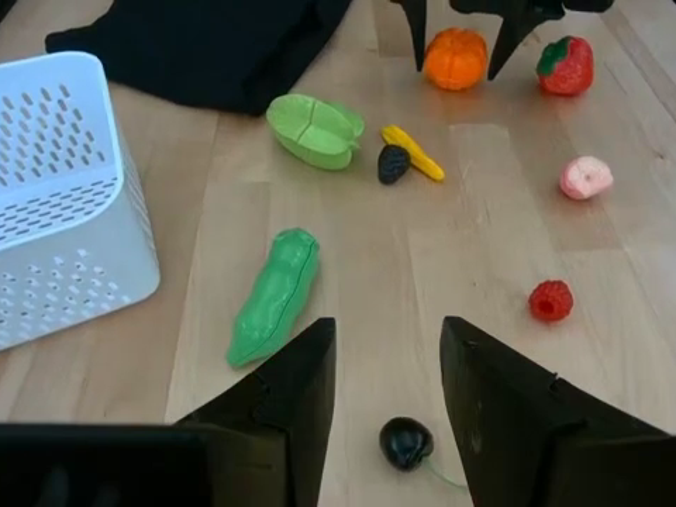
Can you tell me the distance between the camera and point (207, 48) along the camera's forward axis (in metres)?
0.41

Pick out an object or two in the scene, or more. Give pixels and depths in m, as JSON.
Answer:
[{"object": "small dark berry", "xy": [407, 442], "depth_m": 0.207}]

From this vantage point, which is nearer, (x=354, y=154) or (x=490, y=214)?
(x=490, y=214)

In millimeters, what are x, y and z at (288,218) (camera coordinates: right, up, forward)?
(-34, 23, 312)

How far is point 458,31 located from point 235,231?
24.8 centimetres

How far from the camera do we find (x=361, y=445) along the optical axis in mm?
225

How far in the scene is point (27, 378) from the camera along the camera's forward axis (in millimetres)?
248

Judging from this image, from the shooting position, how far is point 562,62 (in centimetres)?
36.2

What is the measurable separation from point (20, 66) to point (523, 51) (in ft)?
1.33

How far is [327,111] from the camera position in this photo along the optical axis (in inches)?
12.41

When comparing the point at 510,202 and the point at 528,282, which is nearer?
the point at 528,282

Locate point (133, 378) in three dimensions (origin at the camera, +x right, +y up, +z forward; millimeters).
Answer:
(-110, -67, 247)

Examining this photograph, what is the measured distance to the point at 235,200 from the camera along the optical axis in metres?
0.32

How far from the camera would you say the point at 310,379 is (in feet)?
0.24

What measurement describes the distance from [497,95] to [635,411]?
272 millimetres

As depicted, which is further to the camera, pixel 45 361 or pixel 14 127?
pixel 14 127

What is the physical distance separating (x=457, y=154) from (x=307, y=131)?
0.12 m

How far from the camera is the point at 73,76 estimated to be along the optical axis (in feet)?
0.95
